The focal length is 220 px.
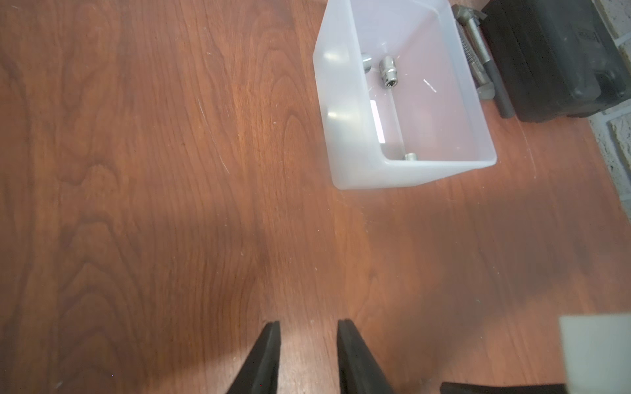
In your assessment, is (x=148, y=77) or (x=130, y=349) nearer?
(x=130, y=349)

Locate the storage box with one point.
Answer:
[375,177]

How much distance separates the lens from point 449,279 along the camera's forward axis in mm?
218

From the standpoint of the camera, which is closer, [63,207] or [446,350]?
[63,207]

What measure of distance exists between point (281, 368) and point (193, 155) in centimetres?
15.0

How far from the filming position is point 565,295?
0.913ft

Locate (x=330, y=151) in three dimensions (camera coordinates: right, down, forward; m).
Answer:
(0.017, -0.040, 0.192)

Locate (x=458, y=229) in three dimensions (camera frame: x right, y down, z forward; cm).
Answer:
(15.9, 2.8, 23.8)

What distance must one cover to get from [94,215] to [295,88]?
170 millimetres

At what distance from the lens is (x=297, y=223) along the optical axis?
0.572 ft

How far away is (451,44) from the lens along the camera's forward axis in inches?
7.34

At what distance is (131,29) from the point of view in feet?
0.53

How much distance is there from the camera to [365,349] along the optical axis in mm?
73

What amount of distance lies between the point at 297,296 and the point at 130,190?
0.421ft

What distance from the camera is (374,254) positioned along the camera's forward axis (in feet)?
0.64

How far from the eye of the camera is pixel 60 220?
124 millimetres

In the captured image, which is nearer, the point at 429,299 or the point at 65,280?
the point at 65,280

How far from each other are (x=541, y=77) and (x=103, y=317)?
1.694ft
